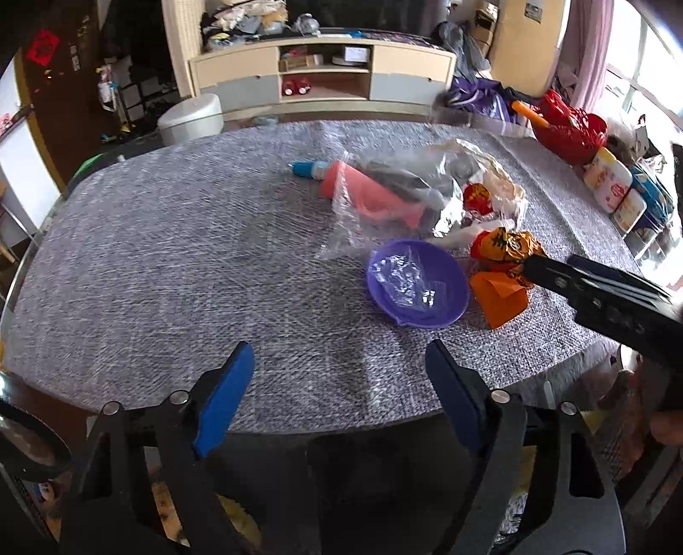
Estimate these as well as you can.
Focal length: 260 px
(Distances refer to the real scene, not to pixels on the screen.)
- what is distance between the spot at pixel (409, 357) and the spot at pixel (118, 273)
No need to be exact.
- approx. 0.28 metres
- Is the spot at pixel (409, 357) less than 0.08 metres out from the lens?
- no
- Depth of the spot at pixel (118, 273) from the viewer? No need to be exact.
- approx. 0.19 metres
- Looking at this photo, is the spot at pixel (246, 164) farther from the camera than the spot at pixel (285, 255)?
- yes
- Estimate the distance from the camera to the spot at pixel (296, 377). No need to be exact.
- approx. 0.15 metres
